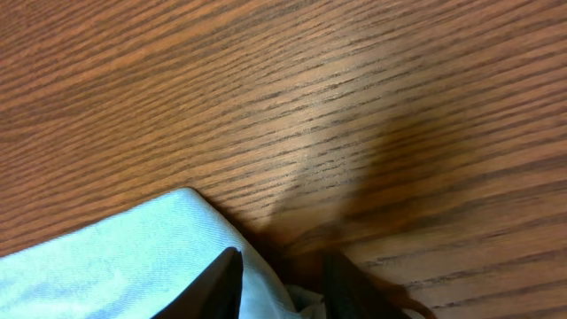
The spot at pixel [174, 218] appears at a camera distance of 13.0 cm.
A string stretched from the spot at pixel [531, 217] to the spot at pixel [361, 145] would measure 6.2 cm.
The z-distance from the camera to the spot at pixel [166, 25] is 12.6 cm.
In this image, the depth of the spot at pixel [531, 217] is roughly 9.8 cm.
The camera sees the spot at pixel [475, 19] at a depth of 9.7 cm.
